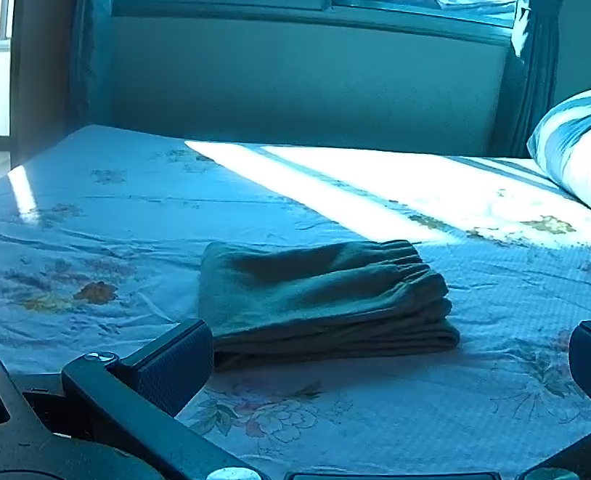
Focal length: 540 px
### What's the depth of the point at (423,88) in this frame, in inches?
around 78.5 in

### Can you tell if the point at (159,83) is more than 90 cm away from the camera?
yes

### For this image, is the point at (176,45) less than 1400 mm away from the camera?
no

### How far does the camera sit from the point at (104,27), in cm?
around 178.0 cm

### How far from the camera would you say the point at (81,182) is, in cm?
around 110.0 cm

